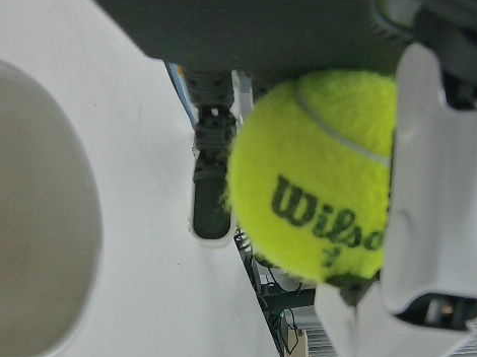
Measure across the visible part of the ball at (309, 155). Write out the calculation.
Actual size ≈ 4.9 cm
Endpoints: (301, 279), (316, 72)
Size in pixels = √((316 − 301)² + (279 − 72)²) = 208 px
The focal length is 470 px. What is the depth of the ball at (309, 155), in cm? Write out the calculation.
Depth = focal length × actual size ÷ size in pixels = 470 × 4.9 ÷ 208 = 11.1 cm
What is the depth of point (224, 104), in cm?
15.2
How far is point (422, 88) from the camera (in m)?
0.074
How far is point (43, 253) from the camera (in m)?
0.190
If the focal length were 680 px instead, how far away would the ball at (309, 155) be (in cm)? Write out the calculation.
Depth = focal length × actual size ÷ size in pixels = 680 × 4.9 ÷ 208 = 16.0 cm
